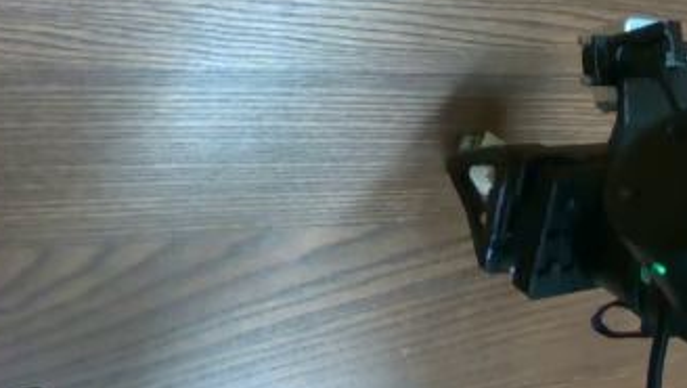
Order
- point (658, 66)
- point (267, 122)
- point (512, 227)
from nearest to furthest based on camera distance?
point (658, 66)
point (512, 227)
point (267, 122)

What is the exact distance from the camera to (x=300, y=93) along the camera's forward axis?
1.283ft

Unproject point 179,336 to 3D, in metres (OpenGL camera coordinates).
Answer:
(-0.090, -0.079, -0.387)

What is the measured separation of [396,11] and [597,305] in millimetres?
245

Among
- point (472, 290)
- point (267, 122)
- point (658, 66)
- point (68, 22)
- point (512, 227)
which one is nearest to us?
point (658, 66)

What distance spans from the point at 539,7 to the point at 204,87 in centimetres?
21.7

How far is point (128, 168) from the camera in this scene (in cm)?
37.0

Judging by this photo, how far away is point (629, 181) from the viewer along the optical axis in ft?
0.718

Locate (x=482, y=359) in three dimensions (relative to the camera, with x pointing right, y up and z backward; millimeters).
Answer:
(92, -109, -442)

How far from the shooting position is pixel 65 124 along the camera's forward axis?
1.181 ft

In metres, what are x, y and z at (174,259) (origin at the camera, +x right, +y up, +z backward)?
(-0.091, -0.035, -0.382)

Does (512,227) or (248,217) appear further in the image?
(248,217)

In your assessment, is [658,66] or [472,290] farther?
[472,290]

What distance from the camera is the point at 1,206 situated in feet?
1.167

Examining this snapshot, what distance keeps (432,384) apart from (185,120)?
8.77 inches

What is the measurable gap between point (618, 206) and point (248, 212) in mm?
225

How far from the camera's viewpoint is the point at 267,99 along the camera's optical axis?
0.386m

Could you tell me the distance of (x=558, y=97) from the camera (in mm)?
439

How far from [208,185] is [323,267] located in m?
0.082

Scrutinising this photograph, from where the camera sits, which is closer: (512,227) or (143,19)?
(512,227)

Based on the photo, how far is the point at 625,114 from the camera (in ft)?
0.951

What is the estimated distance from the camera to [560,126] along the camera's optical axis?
17.39 inches

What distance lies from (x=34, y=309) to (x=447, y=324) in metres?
0.236
